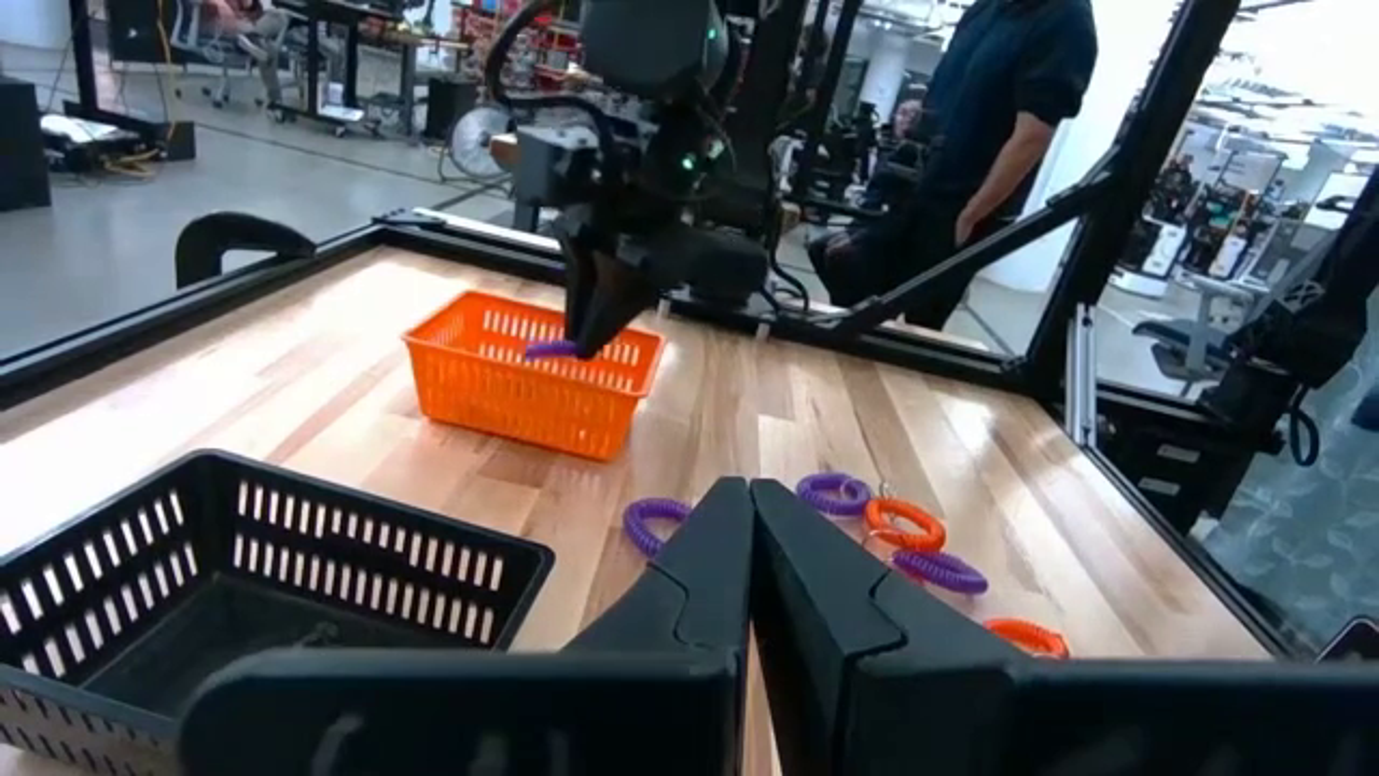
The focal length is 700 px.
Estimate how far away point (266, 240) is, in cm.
58.9
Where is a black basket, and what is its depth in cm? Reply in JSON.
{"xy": [242, 559], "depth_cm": 29.3}
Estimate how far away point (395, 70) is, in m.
4.222
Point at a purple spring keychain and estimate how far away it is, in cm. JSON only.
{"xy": [830, 492], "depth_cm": 48.0}
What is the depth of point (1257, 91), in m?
2.850
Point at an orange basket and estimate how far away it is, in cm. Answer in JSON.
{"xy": [556, 402], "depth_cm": 42.7}
